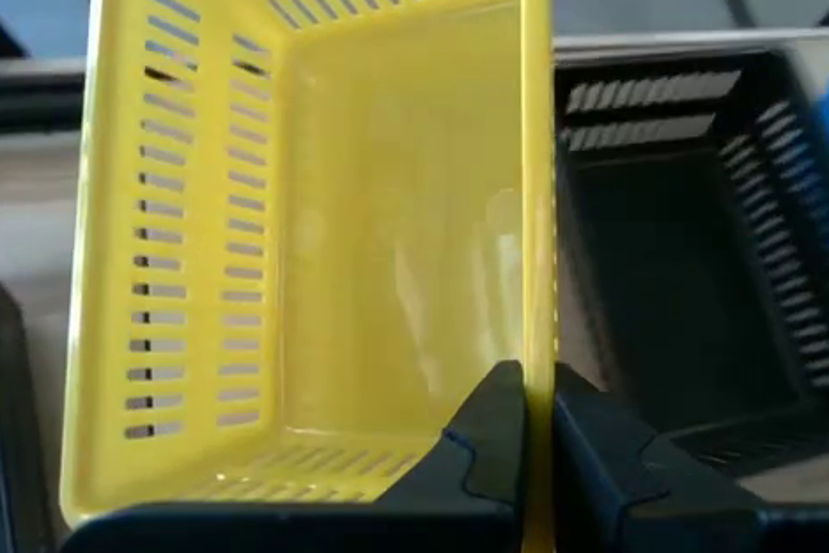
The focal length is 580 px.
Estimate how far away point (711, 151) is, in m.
0.340
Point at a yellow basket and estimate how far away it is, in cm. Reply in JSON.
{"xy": [317, 270], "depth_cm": 17.7}
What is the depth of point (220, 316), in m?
0.161
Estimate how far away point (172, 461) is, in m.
0.142
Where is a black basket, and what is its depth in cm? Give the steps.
Position in the image: (759, 357)
Opposite edges: (623, 59), (806, 457)
Size in pixels = √((806 - 623)² + (457 - 59)²) = 438 px
Real size ≈ 20.8 cm
Depth = focal length × real size / size in pixels = 580 × 20.8 / 438 = 27.5 cm
